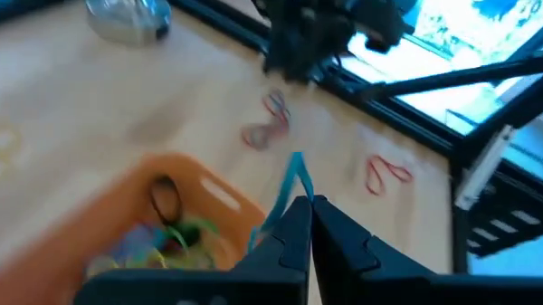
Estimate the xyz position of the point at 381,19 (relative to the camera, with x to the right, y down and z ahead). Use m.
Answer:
(0.106, -0.128, 0.283)

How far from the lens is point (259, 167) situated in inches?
15.88

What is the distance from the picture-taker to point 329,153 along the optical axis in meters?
0.464

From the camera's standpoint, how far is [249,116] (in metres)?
0.458

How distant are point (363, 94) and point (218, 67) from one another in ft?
0.883

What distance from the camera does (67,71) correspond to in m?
0.400

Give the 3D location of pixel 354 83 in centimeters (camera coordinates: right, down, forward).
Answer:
(15.9, -13.1, 56.1)

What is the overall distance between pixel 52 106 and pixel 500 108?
0.666 m

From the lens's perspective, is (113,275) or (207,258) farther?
(207,258)

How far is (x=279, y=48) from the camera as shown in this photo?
1.109 feet

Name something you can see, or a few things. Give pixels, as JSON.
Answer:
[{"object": "blue band", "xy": [296, 177]}]

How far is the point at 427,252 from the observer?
15.95 inches

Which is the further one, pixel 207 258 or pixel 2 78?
pixel 2 78

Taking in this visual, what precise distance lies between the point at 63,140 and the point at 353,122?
1.432 ft

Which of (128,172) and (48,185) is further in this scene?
(48,185)

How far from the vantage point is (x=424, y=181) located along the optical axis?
0.496 meters

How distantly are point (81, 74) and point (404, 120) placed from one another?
0.543 m

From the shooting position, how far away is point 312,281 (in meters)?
0.327
